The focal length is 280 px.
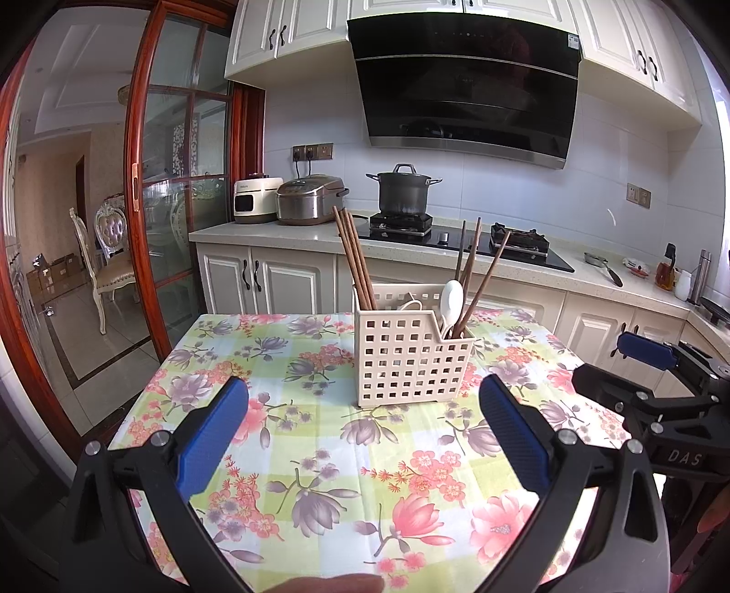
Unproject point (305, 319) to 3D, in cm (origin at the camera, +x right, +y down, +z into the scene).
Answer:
(-12.3, 4.1, 58.3)

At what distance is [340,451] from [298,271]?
0.78 metres

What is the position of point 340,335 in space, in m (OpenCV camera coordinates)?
(-0.044, 0.068, 0.531)

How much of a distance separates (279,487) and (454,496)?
182 millimetres

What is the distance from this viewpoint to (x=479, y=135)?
961 millimetres

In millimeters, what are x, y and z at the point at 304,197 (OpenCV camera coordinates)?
(-244, -423, 1093)

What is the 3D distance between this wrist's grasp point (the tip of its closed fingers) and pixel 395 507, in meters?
0.20

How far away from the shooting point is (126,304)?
2215 mm

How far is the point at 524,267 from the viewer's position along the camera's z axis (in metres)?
0.70

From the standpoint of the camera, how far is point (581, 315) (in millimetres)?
676

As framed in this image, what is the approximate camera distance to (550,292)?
2.279ft

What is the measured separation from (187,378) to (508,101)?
130.4 centimetres

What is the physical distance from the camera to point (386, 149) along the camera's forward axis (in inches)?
48.83

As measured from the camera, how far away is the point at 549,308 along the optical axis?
28.08 inches

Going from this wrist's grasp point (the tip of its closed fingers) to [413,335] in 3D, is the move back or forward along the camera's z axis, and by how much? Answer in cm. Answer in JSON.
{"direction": "forward", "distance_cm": 18.5}

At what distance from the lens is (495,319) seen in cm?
61.0

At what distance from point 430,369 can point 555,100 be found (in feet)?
3.71

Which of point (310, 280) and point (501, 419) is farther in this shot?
point (310, 280)

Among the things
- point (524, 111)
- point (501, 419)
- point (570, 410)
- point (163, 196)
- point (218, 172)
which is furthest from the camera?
point (218, 172)

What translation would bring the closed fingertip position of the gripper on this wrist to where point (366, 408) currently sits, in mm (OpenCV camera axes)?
(4, 110, 227)

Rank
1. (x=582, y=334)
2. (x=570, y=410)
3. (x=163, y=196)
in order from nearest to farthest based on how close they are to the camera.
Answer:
(x=570, y=410) < (x=582, y=334) < (x=163, y=196)

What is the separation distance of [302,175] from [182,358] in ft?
4.26

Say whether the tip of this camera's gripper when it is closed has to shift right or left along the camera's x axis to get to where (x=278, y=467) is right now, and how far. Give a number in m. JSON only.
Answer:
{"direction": "left", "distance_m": 0.094}

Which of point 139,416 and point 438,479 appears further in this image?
point 139,416

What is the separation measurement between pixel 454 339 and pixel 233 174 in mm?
1607

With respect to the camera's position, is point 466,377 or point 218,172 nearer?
point 466,377

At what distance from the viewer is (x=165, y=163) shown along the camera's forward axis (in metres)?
1.01
